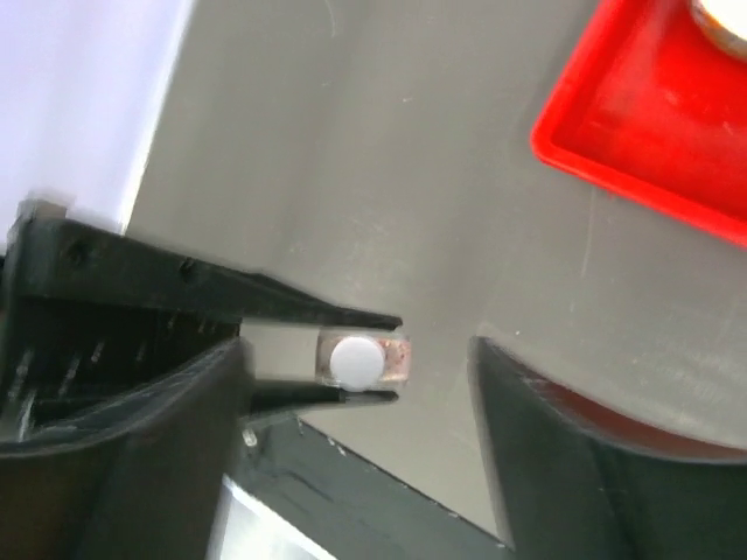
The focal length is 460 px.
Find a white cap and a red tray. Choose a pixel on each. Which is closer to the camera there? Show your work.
White cap: at (358, 356), depth ~ 15.7 cm
Red tray: at (644, 117), depth ~ 39.9 cm
Comparison: 15.7 < 39.9
Closer to the camera: white cap
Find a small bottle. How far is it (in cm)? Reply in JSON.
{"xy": [721, 18], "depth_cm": 31.7}
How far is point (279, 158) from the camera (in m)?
0.553
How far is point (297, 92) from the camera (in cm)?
54.6
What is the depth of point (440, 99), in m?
0.477
